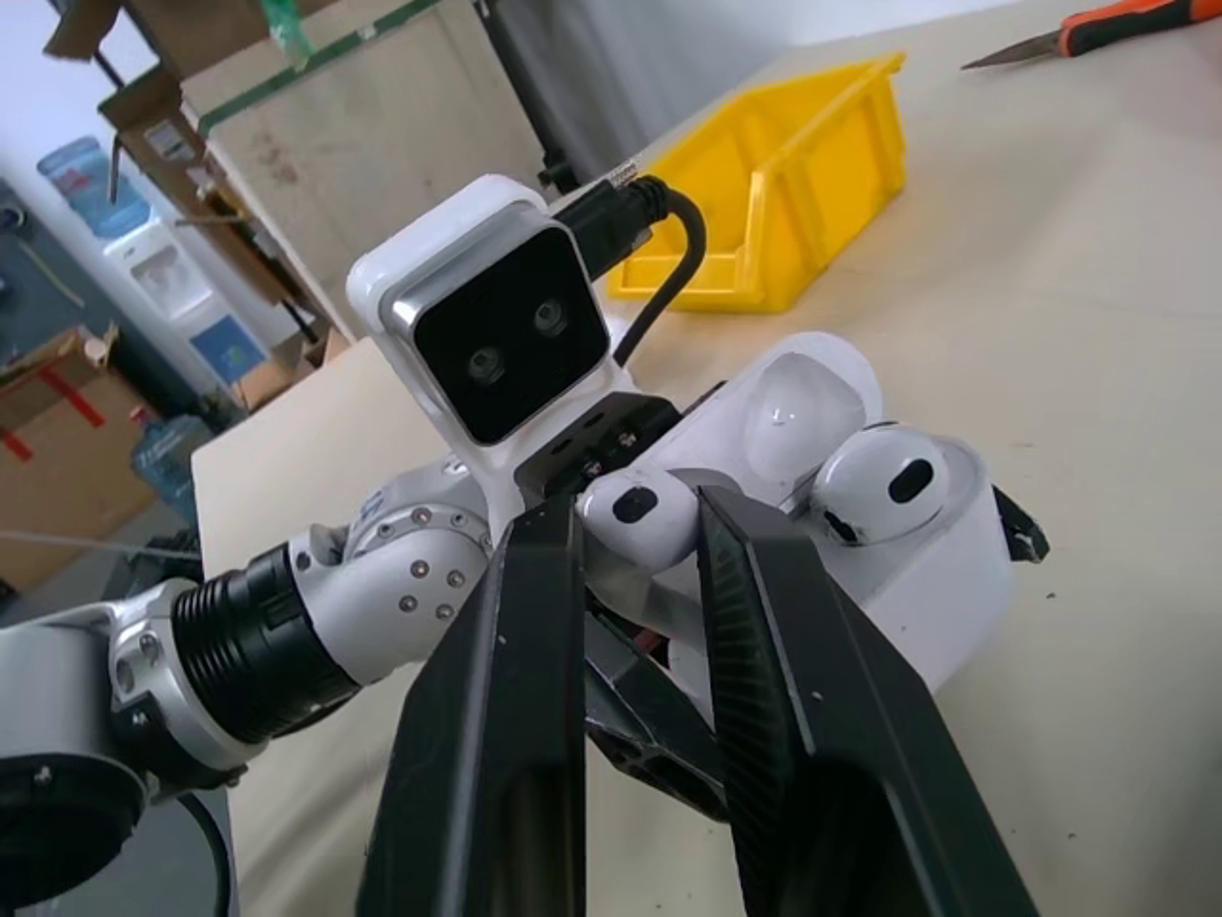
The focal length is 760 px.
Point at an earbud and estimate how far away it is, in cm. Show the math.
Position in the image: (884, 482)
Edges: (811, 507), (945, 462)
Apparent span = sqrt((945 - 811)^2 + (507 - 462)^2) = 141 px
Physical span: about 2.1 cm
Depth = focal length * physical span / apparent span = 760 * 2.1 / 141 = 11.3 cm
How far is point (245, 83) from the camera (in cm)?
94.2
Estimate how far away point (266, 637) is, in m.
0.217
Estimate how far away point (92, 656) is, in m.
0.219
